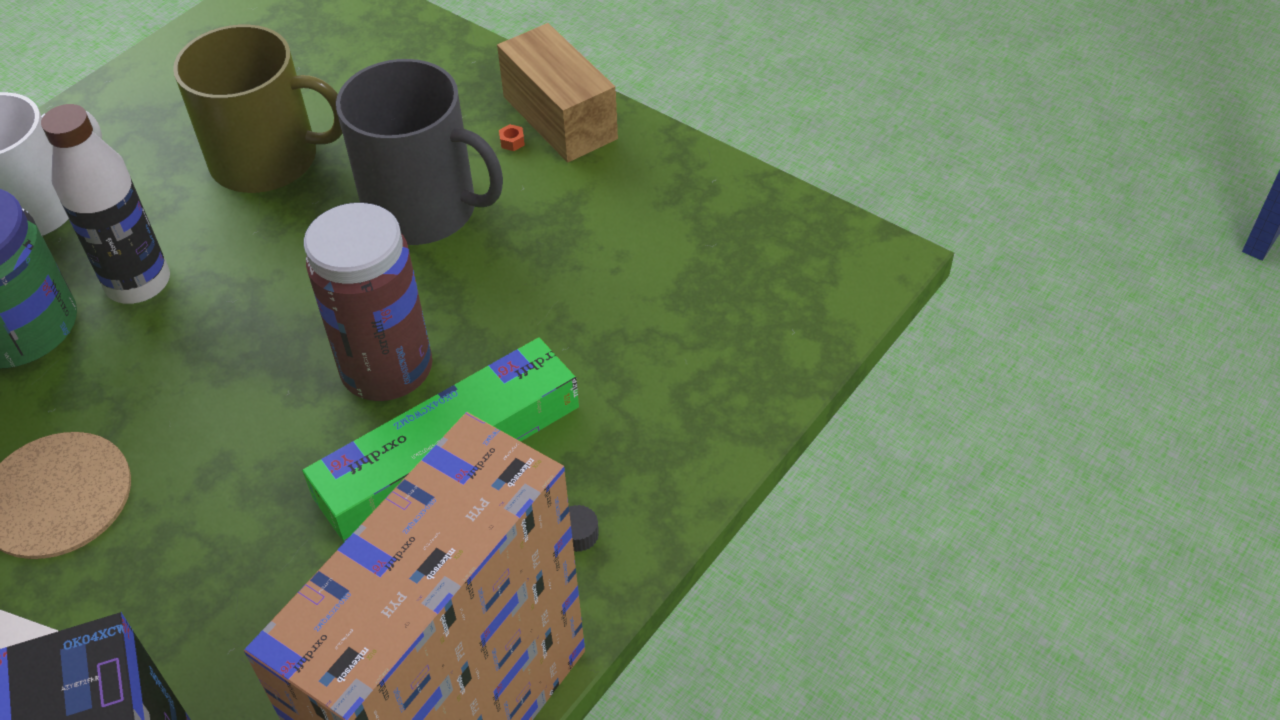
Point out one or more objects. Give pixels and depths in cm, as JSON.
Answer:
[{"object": "box", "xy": [398, 444], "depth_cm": 89.4}, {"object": "cap", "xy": [583, 527], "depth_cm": 87.4}]

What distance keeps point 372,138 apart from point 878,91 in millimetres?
1459

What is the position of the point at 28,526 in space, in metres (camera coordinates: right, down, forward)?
(-0.402, 0.110, 0.897)

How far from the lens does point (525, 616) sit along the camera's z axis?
0.725 meters

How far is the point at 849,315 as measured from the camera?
100.2 centimetres

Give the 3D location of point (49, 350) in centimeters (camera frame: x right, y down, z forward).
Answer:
(-42.8, -0.7, 98.8)

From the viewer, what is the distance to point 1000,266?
2.020 metres

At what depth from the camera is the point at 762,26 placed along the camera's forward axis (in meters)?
2.396

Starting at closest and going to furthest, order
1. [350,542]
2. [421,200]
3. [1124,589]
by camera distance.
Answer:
1. [350,542]
2. [421,200]
3. [1124,589]

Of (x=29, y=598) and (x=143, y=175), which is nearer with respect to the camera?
(x=29, y=598)

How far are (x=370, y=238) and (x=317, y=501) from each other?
6.98 inches

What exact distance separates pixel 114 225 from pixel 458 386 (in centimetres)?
27.8

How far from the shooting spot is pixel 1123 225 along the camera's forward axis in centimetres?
206.8

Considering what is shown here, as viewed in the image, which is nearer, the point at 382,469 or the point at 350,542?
the point at 350,542

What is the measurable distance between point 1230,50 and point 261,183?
184.1cm

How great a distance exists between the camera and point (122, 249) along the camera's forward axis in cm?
98.5

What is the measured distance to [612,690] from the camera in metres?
1.605

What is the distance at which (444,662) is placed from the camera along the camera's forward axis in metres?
0.660
